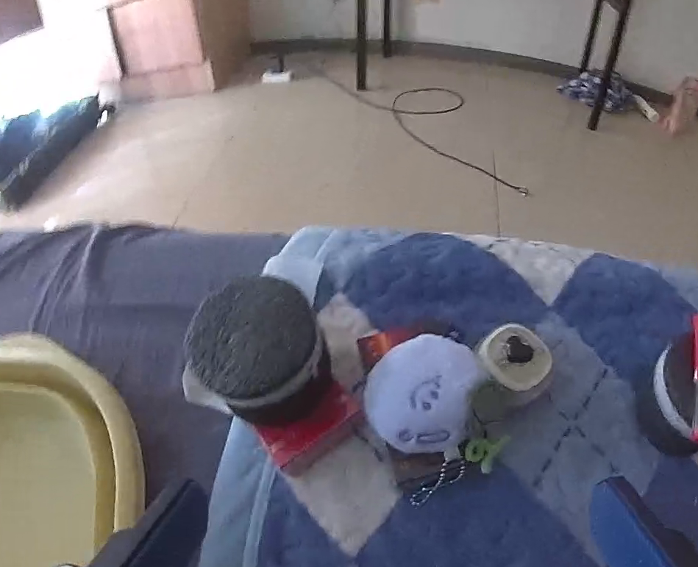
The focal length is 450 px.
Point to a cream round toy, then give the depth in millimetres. (515, 355), 236 mm
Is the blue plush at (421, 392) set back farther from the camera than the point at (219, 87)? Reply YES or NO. NO.
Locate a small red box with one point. (315, 438)
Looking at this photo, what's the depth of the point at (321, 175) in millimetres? 1200 mm.
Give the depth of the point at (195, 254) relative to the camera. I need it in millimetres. 352 mm.
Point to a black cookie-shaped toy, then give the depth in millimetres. (254, 352), 208 mm
